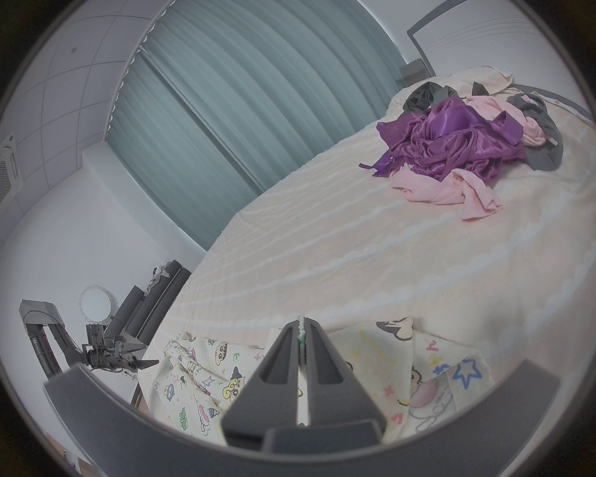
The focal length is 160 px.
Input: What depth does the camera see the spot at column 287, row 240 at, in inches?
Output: about 15.3 in
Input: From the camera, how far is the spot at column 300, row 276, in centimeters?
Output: about 26.4 cm
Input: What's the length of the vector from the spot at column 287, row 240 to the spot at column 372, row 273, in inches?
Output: about 9.5 in
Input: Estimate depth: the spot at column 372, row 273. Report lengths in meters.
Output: about 0.182 m
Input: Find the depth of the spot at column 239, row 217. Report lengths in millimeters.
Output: about 1186 mm
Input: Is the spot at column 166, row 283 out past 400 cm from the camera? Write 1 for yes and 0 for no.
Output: 0
